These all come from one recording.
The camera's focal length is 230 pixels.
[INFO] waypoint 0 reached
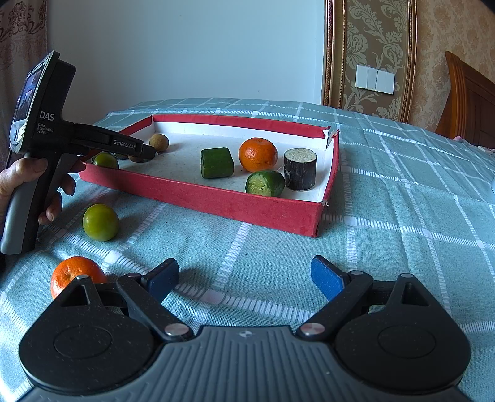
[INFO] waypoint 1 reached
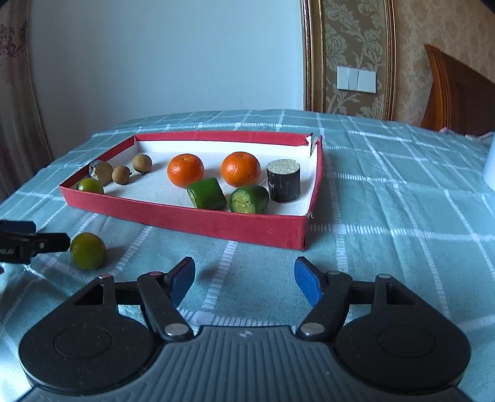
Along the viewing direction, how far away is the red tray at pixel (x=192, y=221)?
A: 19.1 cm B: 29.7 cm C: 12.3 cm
A
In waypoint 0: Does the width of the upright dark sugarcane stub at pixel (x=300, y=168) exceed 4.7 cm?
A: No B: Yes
A
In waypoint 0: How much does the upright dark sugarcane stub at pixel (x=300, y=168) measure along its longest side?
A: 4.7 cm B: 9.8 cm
A
